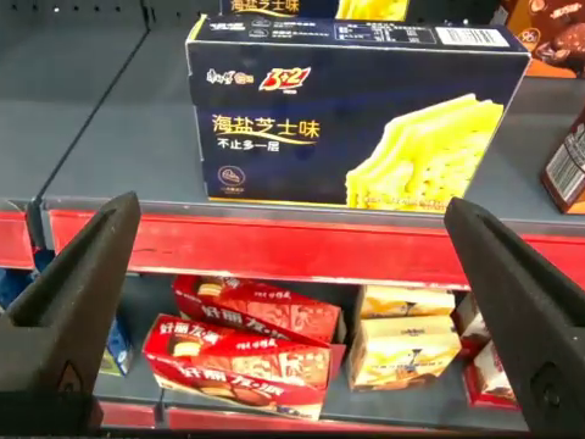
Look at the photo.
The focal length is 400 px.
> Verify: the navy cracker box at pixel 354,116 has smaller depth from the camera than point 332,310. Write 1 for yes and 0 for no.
1
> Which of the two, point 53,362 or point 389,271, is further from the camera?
point 389,271
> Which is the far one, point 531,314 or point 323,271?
point 323,271
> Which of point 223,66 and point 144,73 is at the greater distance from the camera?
point 144,73
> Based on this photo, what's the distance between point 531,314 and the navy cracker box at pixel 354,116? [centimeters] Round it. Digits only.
14
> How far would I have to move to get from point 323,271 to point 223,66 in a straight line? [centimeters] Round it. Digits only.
14
